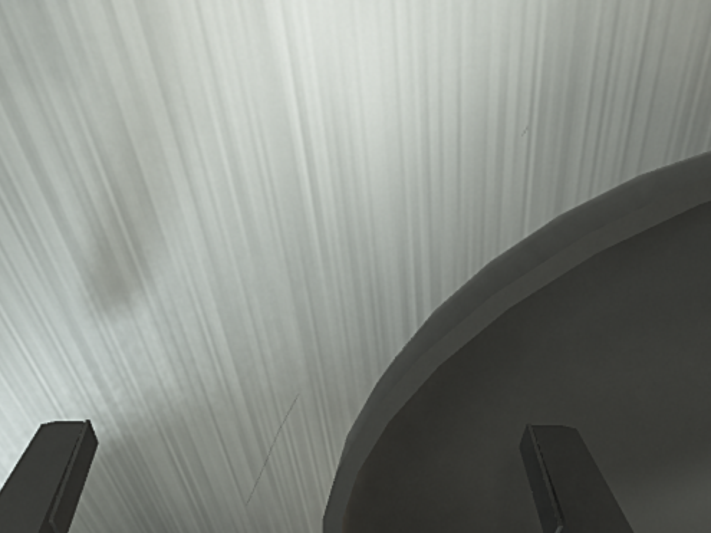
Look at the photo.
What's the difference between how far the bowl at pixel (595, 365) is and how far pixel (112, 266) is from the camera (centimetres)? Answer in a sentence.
My estimate is 2.2 cm.
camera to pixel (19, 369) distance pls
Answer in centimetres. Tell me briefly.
Depth: 10.7 cm.
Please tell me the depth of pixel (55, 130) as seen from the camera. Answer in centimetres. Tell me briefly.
Roughly 8.3 cm.
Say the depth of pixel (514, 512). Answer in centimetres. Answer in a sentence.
Pixel (514, 512) sits about 14.1 cm away.
